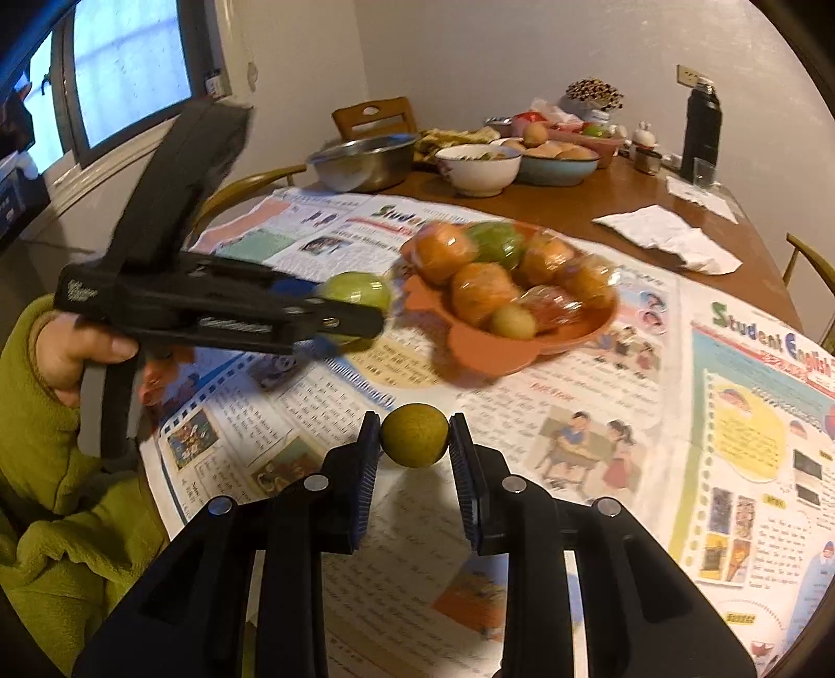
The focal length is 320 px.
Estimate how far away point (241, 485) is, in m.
0.143
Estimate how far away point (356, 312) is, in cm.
16.8
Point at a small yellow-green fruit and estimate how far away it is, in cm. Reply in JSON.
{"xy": [413, 434], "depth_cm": 11.1}
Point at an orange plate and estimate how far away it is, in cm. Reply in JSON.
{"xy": [488, 354], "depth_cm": 15.7}
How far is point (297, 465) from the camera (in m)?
0.151
